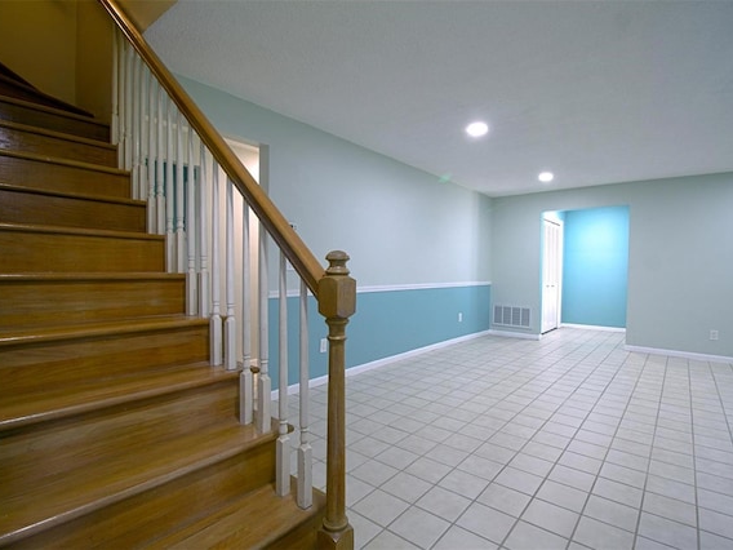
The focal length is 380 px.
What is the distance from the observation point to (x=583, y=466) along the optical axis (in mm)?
2159

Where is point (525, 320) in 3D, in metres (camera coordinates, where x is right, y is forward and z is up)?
(2.60, 6.06, -0.75)

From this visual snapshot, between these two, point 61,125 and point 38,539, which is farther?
point 61,125

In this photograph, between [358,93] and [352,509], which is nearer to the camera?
[352,509]

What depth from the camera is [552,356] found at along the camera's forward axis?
4.82 metres

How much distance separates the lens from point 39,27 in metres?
2.81

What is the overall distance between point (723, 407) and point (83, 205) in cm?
474

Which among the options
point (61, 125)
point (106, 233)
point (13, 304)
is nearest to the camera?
point (13, 304)

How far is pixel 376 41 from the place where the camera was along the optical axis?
2.15m

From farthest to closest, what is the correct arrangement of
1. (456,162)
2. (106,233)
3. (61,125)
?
1. (456,162)
2. (61,125)
3. (106,233)

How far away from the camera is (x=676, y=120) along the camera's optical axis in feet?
10.2

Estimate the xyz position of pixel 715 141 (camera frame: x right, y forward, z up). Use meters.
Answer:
(3.36, 3.54, 1.29)

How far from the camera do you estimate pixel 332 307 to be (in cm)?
111

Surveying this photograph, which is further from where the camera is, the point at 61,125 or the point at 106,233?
the point at 61,125

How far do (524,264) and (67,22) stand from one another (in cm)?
610

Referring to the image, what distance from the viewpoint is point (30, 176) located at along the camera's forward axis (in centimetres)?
179

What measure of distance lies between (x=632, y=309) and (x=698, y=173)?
1.90 m

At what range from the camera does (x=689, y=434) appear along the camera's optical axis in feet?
8.45

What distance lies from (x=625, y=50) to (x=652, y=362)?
4.01 m

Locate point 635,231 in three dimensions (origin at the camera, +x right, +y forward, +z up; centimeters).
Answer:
(377, 518, 61)

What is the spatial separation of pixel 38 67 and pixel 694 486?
4999mm

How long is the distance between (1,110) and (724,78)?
14.1 ft

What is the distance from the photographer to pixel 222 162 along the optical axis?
1.47 metres
